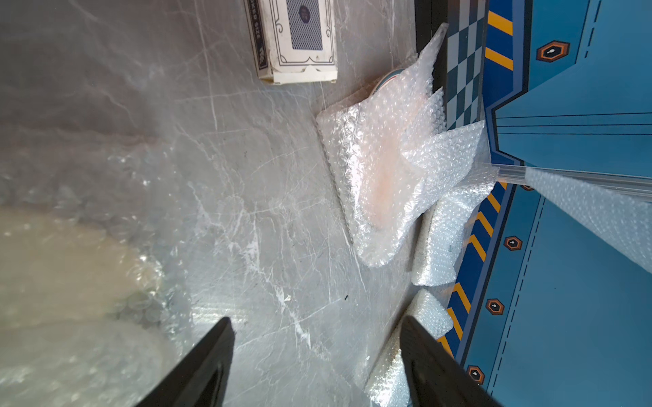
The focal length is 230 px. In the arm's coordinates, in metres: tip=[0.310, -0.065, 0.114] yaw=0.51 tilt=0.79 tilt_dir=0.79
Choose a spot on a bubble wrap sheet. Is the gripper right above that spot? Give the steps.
Bubble wrap sheet: pixel (374, 151)
Going straight down, the gripper lands at: (222, 247)
Offset right in the picture ≈ 0.131 m
Offset up in the picture ≈ 0.058 m
Picture right, in the arm's axes = (cos(yaw), sin(yaw)) = (cos(0.51), sin(0.51)) = (0.873, 0.488)
Picture up, in the arm's axes = (-sin(yaw), cos(yaw)) = (-0.488, 0.873)
Move = offset right · picture right + offset up · picture up = 0.131 · (0.873, 0.488) + 0.058 · (-0.488, 0.873) = (0.086, 0.115) m
New position = tip + move = (0.310, -0.065) + (0.086, 0.115) = (0.396, 0.050) m
Distance to move = √(0.086² + 0.115²) = 0.144 m
Lined up (within 0.02 m)? 0.144 ≥ 0.02, so no
